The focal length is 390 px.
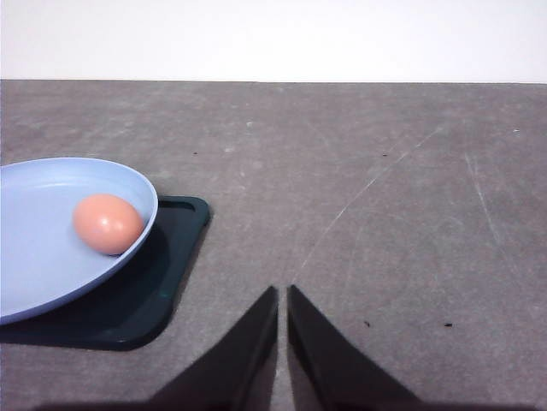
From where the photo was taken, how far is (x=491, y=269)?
0.972ft

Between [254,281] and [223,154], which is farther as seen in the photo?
[223,154]

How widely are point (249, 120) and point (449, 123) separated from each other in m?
0.277

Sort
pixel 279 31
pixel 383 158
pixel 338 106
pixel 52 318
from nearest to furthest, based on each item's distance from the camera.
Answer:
pixel 52 318, pixel 383 158, pixel 338 106, pixel 279 31

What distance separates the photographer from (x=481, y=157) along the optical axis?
1.474ft

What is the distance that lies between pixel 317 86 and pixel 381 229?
0.401 meters

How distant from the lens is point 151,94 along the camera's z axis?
632 millimetres

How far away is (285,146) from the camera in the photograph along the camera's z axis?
1.551ft

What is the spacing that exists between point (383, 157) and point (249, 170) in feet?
0.515

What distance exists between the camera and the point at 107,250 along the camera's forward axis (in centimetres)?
28.1

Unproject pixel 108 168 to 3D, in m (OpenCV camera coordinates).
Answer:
(-0.161, -0.034, 0.364)

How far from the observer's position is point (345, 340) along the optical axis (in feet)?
0.289

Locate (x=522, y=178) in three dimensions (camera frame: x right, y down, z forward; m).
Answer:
(0.255, -0.027, 0.410)

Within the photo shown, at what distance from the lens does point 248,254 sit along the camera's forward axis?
309 mm

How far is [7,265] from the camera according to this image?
0.288 meters

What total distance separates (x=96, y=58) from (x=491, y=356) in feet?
2.357

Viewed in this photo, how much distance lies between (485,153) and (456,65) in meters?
0.282

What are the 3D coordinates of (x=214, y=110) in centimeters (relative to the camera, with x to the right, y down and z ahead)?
(-9.9, -13.8, 57.3)

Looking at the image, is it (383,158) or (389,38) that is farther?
(389,38)

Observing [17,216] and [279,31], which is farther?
[279,31]

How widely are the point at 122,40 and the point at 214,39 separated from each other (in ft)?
0.510

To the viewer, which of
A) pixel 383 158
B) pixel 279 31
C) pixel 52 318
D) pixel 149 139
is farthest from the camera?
pixel 279 31

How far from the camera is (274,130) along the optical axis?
1.691ft
